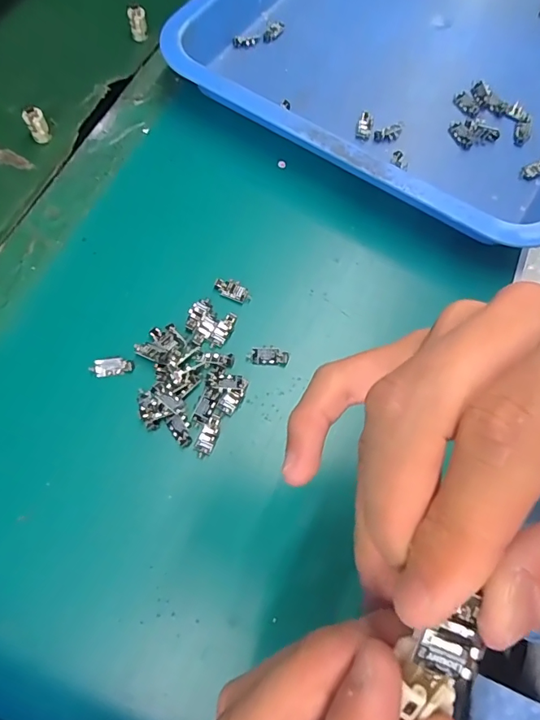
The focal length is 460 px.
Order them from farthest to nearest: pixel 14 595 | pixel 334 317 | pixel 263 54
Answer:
pixel 263 54 > pixel 334 317 > pixel 14 595

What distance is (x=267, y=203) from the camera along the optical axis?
361mm

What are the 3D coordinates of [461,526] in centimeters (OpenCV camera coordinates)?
(3.9, 3.4, 9.4)

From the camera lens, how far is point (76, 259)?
332 mm

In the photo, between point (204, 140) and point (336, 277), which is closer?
point (336, 277)

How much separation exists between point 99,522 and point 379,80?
1.324 ft

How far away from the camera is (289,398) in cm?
30.0

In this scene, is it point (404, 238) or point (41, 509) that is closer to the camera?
point (41, 509)

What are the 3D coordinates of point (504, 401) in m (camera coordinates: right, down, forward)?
(0.048, 0.009, 0.095)

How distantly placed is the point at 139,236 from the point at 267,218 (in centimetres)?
9.7

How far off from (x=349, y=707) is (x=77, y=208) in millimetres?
349

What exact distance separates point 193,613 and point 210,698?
0.041 meters

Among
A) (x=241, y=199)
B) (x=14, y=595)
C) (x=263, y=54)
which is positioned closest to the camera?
(x=14, y=595)

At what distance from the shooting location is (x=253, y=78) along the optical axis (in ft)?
1.300

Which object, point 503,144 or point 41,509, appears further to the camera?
point 503,144

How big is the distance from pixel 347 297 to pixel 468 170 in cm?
15.3

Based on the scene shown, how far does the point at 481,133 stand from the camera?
372mm

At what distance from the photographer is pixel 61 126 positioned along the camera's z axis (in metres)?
0.381

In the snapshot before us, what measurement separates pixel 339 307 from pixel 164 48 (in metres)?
0.242

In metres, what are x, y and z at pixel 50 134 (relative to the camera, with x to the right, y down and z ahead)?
(-0.177, -0.182, 0.375)

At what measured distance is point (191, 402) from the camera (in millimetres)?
291

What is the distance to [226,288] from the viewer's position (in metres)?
0.322

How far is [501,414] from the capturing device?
9.4cm
